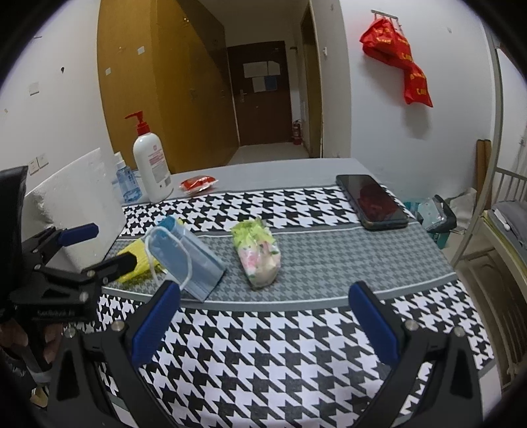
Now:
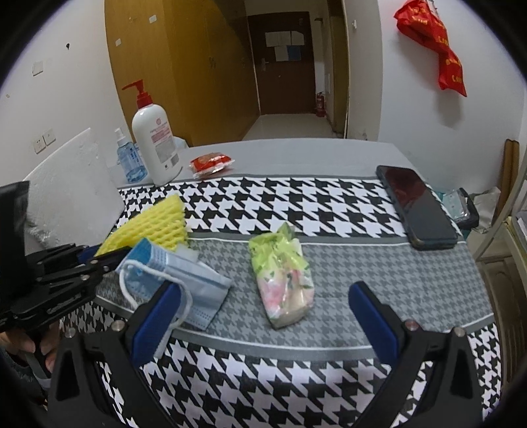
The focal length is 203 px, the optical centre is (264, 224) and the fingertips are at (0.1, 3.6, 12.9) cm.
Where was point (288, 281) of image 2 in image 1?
[260, 248]
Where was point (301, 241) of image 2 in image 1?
[272, 231]
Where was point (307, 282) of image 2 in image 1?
[274, 249]
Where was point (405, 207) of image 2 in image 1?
[360, 202]
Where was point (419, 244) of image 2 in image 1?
[370, 226]
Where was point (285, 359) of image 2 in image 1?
[263, 311]
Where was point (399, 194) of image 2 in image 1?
[354, 194]
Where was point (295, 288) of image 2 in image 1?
[266, 254]
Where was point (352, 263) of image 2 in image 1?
[313, 243]
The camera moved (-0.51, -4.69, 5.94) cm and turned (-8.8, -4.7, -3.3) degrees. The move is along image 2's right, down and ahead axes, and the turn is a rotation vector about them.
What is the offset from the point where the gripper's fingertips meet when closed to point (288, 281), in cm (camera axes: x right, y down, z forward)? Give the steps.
Match in image 1: (260, 248)
Lens distortion: small
Without the rotation = (260, 248) rotated by (8.8, 4.7, 3.3) degrees = (276, 217)
Shift in y = 217 − 281 = -64 px
Pixels from centre = 217 − 224 = -7 px
Depth = (focal length × move down − pixels from centre × move ahead) / shift = (203 × (-4.69) − (-7) × 5.94) / (-64) = (-952.07 − (-41.58)) / (-64) = -910.49 / (-64) = 14.2 cm
Right of the camera ≈ 1.8 cm
Down from the camera ≈ 4.2 cm
Offset = (right, down, depth) − fingertips = (1.8, 4.2, 14.2) − (0.1, 3.6, 12.9) = (1.7, 0.6, 1.3) cm
Between the fingers? maybe
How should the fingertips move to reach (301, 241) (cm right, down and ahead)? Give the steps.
Match in image 1: (272, 231)
Lens distortion: small
Without the rotation = (272, 231) rotated by (8.8, 4.7, 3.3) degrees = (289, 201)
Shift in y = 201 − 241 = -40 px
Pixels from centre = 201 − 224 = -23 px
Depth = (focal length × move down − pixels from centre × move ahead) / shift = (203 × (-4.69) − (-23) × 5.94) / (-40) = (-952.07 − (-136.62)) / (-40) = -815.45 / (-40) = 20.4 cm
Right of the camera ≈ 3.9 cm
Down from the camera ≈ 1.8 cm
Offset = (right, down, depth) − fingertips = (3.9, 1.8, 20.4) − (0.1, 3.6, 12.9) = (3.8, -1.8, 7.5) cm
Between the fingers? no
